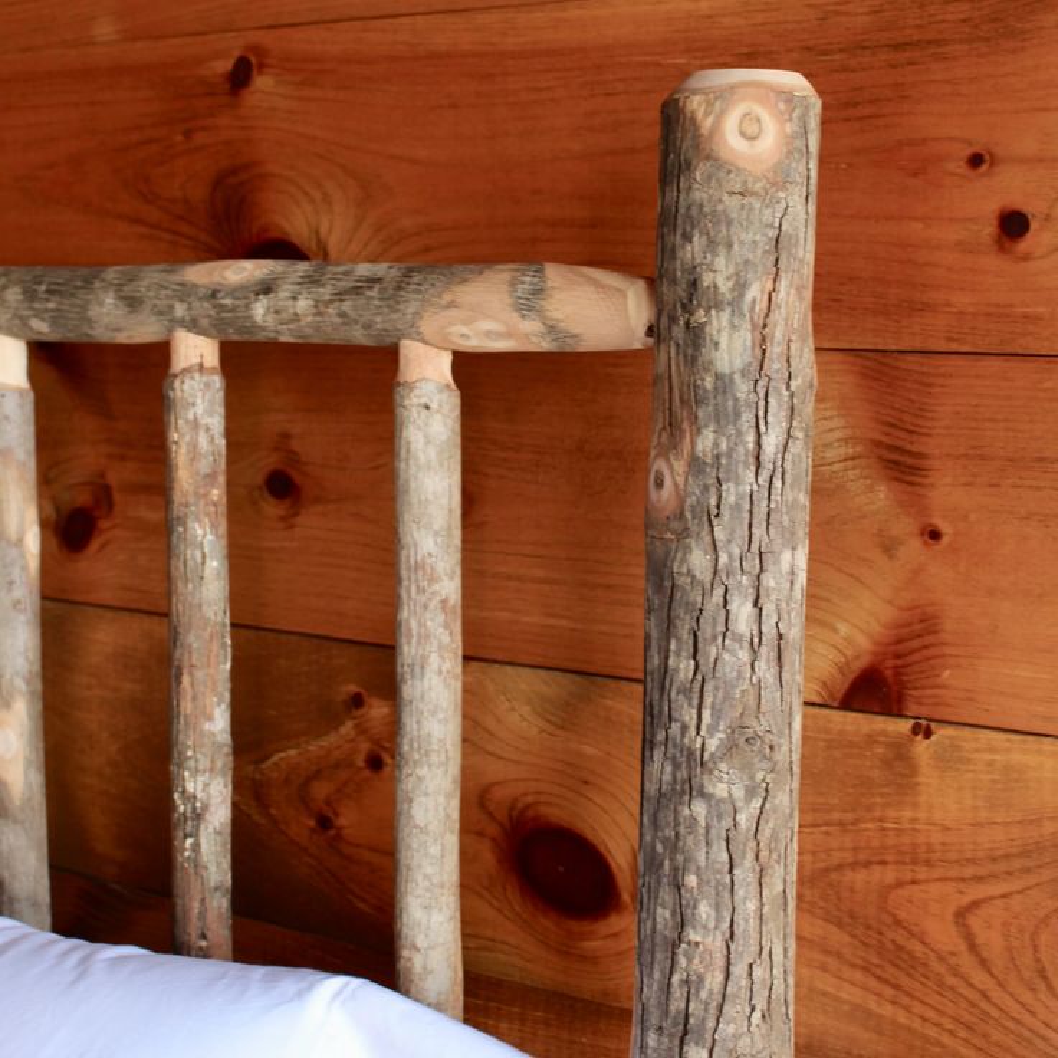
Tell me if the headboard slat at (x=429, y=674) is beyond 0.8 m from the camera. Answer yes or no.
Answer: Yes
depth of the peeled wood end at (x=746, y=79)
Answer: 1.36 m.
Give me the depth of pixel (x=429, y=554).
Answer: It's roughly 1.50 m from the lens.
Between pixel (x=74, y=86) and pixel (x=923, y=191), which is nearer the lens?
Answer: Going with pixel (x=923, y=191).
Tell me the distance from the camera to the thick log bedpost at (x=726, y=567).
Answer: 1.39 m or so.
